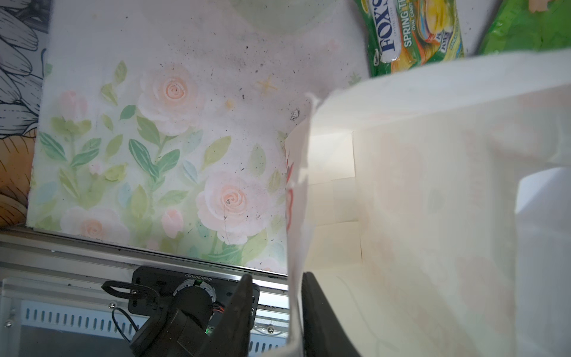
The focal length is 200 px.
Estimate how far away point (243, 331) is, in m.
0.071
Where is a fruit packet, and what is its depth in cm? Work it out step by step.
Position in the image: (413, 29)
Edges: (368, 37), (457, 19)
Span in the image = √((457 - 368)² + (37 - 19)²) = 91 px
Physical span ≈ 13.2 cm
Distance = focal length · physical span / span in the image = 200 · 13.2 / 91 = 29.0 cm
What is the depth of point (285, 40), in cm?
30.7
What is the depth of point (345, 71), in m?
0.316
